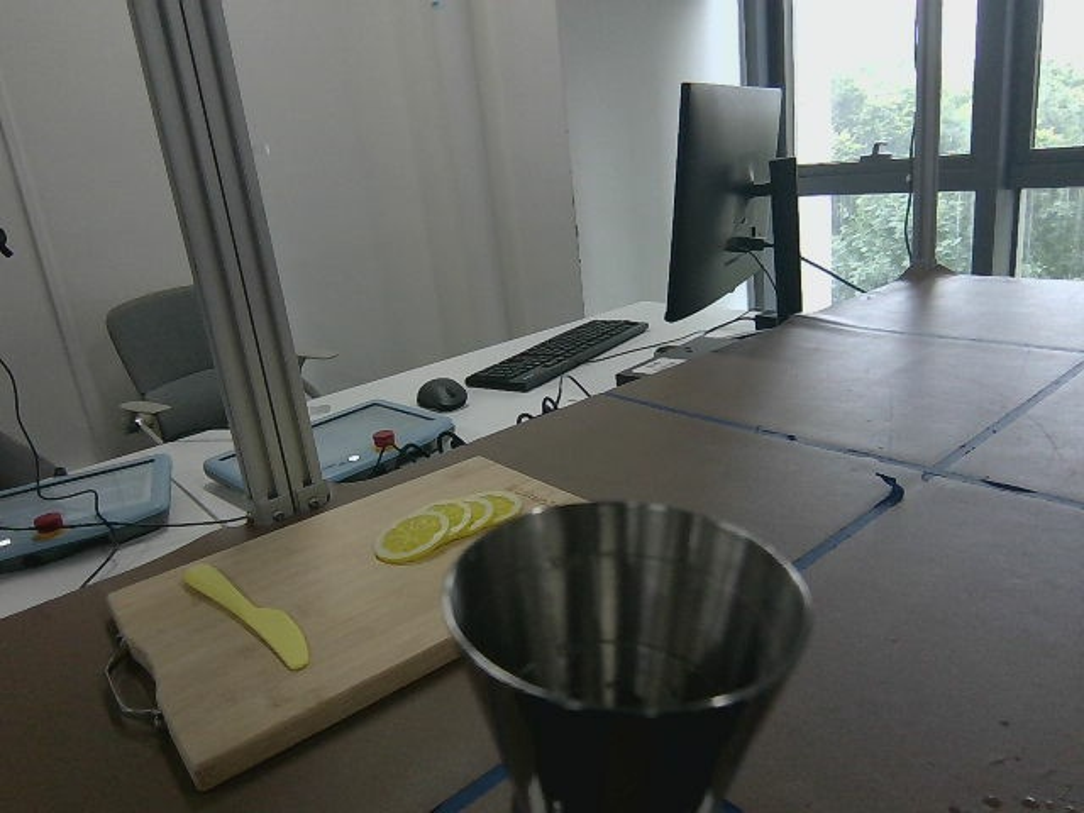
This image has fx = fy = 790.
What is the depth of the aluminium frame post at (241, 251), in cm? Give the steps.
Physical size ≈ 6.4 cm
Opposite edges: (190, 264), (271, 245)
Size in pixels = √((271 - 190)² + (264 - 245)²) = 83 px
Distance from the camera = focal length · physical size / size in pixels = 790 · 6.4 / 83 = 60.9 cm
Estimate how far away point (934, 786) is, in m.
0.35
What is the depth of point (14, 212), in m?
2.10
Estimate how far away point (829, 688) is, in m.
0.42
